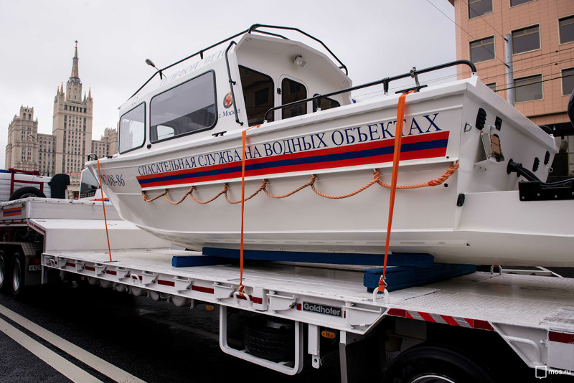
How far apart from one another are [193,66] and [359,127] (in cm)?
236

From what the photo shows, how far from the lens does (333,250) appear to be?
147 inches

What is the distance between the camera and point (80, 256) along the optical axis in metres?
5.49

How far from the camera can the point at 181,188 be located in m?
4.47

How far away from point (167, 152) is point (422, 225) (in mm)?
2720

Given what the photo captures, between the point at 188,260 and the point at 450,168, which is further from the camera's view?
the point at 188,260

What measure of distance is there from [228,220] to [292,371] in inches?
71.0

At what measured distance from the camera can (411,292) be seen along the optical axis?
9.57 feet

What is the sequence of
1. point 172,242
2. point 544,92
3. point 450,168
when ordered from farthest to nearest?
1. point 544,92
2. point 172,242
3. point 450,168

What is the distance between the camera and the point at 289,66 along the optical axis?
187 inches

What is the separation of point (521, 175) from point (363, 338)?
1863mm

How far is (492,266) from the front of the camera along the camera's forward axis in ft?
13.6

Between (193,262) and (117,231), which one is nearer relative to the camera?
(193,262)

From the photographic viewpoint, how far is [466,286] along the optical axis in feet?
11.1

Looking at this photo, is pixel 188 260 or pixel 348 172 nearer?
pixel 348 172

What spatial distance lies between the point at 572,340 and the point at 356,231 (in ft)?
5.46

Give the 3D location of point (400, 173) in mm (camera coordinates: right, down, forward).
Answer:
(796, -128, 2939)

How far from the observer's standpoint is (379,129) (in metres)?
2.93

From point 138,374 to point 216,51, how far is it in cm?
323

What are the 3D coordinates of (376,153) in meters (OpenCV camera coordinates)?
(0.63, -0.27, 2.98)

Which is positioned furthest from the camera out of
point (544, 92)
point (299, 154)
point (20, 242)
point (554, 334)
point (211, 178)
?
point (544, 92)

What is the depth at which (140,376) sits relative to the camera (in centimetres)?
380

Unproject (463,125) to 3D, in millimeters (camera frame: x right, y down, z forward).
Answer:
(1127, -418, 2676)
